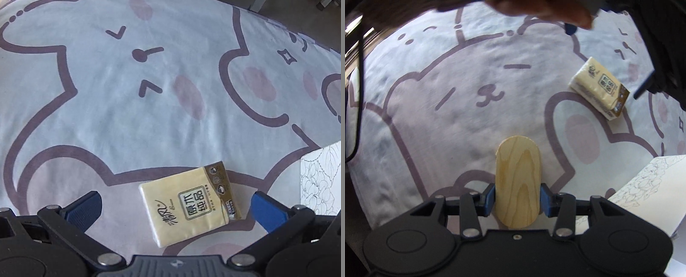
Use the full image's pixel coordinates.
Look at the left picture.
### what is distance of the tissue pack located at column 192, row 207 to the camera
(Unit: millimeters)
171

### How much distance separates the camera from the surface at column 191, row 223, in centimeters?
16.7

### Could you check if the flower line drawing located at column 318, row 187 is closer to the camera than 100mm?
No

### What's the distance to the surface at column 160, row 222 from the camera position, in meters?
0.163

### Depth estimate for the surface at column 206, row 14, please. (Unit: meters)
0.270

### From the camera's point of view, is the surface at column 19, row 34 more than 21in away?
No

